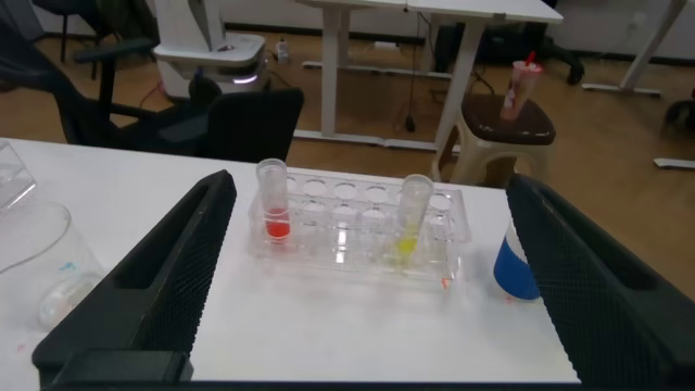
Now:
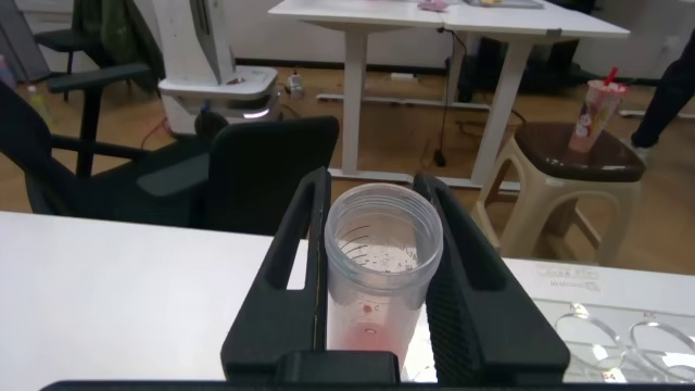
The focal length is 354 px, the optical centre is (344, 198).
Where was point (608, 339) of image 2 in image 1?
hidden
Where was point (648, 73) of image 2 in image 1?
[617, 48]
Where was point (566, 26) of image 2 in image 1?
[510, 11]
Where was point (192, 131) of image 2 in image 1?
[186, 95]
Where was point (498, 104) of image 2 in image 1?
[457, 78]
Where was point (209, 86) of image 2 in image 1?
[201, 52]
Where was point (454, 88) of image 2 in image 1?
[430, 59]
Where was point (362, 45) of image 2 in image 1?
[340, 20]
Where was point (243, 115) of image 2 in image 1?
[233, 81]
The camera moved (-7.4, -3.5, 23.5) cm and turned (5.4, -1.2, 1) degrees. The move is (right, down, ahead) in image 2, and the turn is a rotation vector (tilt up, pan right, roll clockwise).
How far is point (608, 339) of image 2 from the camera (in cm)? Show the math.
Match in image 1: hidden, so can't triangulate
Depth ≈ 23.8 cm
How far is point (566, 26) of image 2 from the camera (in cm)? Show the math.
Match in image 1: (510, 11)
Lens distortion: small
Without the rotation = (510, 11) rotated by (-5.4, 1.2, -1) degrees = (509, 47)
Parallax in x = 509 - 566 = -57 px
Pixels from centre = 509 - 344 = 165 px
Depth = (focal length × move right - pixels from centre × move ahead) / parallax = (354 × (-7.4) - 165 × 23.5) / (-57) = (-2619.6 - 3877.5) / (-57) = -6497.1 / (-57) = 114.0 cm
